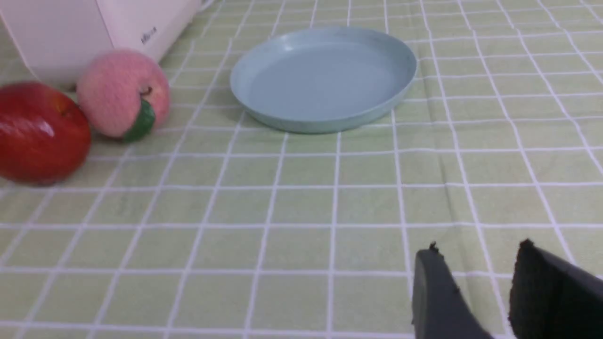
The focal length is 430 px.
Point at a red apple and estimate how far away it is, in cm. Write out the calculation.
Pixel: (44, 128)
Endpoints: (45, 84), (45, 184)
Size in pixels = 184 - 84 = 100 px
Actual size ~ 8.2 cm
Depth = focal length * actual size / size in pixels = 430 * 8.2 / 100 = 35.3 cm
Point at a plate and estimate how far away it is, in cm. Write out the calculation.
Pixel: (321, 80)
Endpoints: (230, 87), (415, 74)
Size in pixels = sqrt((415 - 230)**2 + (87 - 74)**2) = 185 px
Actual size ~ 18.2 cm
Depth = focal length * actual size / size in pixels = 430 * 18.2 / 185 = 42.3 cm
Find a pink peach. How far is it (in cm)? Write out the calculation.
Pixel: (122, 84)
Endpoints: (87, 117), (162, 71)
Size in pixels = sqrt((162 - 87)**2 + (117 - 71)**2) = 88 px
Actual size ~ 7.5 cm
Depth = focal length * actual size / size in pixels = 430 * 7.5 / 88 = 36.6 cm
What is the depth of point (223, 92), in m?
0.454
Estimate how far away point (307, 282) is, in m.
0.267
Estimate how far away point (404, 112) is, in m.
0.390
